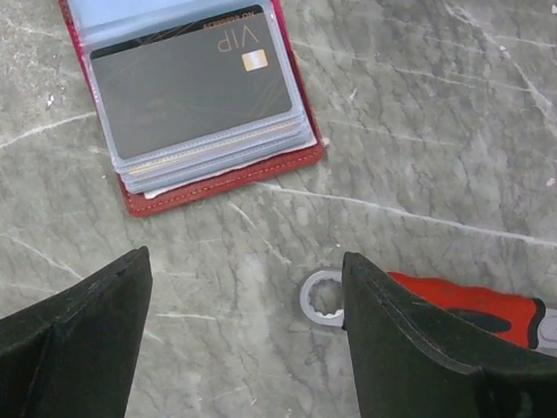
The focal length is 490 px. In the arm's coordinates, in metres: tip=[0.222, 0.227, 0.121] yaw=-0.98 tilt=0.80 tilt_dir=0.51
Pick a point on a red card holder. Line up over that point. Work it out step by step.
Red card holder: at (279, 164)
Spot straight below the gripper: (237, 221)
Offset right in the picture ≈ 0.021 m
Offset up in the picture ≈ 0.029 m
Picture right, in the arm's axes = (cos(yaw), sin(yaw)) = (cos(-0.98), sin(-0.98)) = (0.557, -0.830)
Picture up, in the arm's axes = (-sin(yaw), cos(yaw)) = (0.830, 0.557)
Move = offset right · picture right + offset up · picture up = 0.021 · (0.557, -0.830) + 0.029 · (0.830, 0.557) = (0.036, -0.001) m
Target = tip + move = (0.222, 0.227) + (0.036, -0.001) = (0.258, 0.226) m
Distance to move = √(0.036² + (-0.001)²) = 0.036 m
Lined up to begin with (within 0.02 m)? 0.036 ≥ 0.02, so no
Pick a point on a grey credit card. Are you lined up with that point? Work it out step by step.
Grey credit card: at (191, 84)
Spot straight below the gripper: (237, 221)
Offset right in the picture ≈ -0.021 m
Offset up in the picture ≈ 0.067 m
Picture right, in the arm's axes = (cos(yaw), sin(yaw)) = (cos(-0.98), sin(-0.98)) = (0.557, -0.830)
Picture up, in the arm's axes = (-sin(yaw), cos(yaw)) = (0.830, 0.557)
Move = offset right · picture right + offset up · picture up = -0.021 · (0.557, -0.830) + 0.067 · (0.830, 0.557) = (0.044, 0.055) m
Target = tip + move = (0.222, 0.227) + (0.044, 0.055) = (0.266, 0.282) m
Distance to move = √(0.044² + 0.055²) = 0.070 m
Lined up (within 0.02 m)? 0.070 ≥ 0.02, so no
